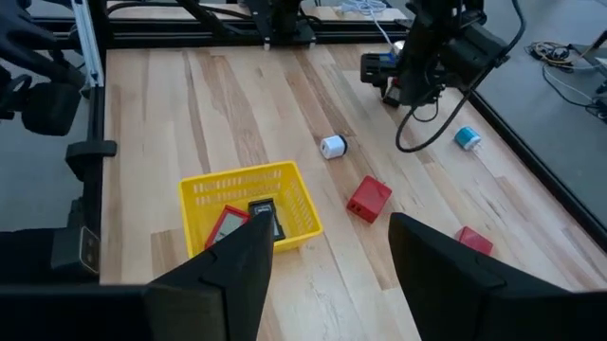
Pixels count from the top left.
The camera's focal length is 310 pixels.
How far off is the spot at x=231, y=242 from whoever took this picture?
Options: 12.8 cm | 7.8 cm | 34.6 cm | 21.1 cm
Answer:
7.8 cm
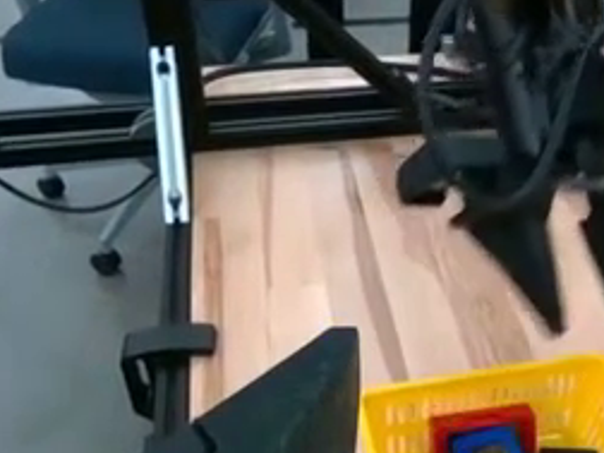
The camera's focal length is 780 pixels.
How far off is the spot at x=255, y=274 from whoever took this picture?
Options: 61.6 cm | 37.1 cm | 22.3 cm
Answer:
61.6 cm
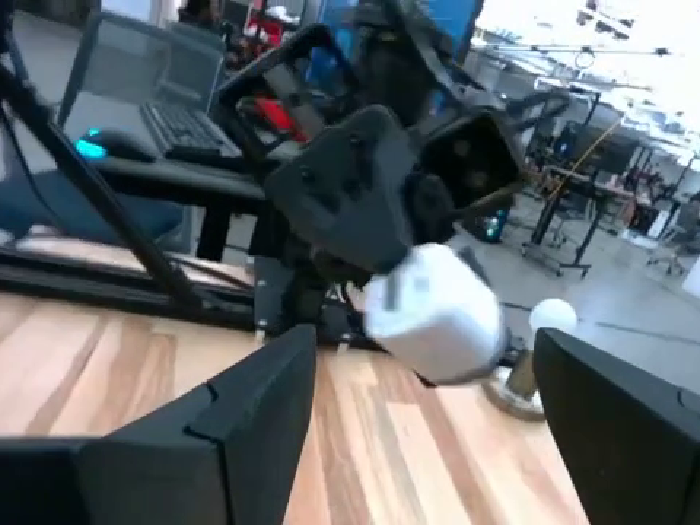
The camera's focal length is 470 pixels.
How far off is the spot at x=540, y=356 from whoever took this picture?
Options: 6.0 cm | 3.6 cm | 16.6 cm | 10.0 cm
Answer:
10.0 cm
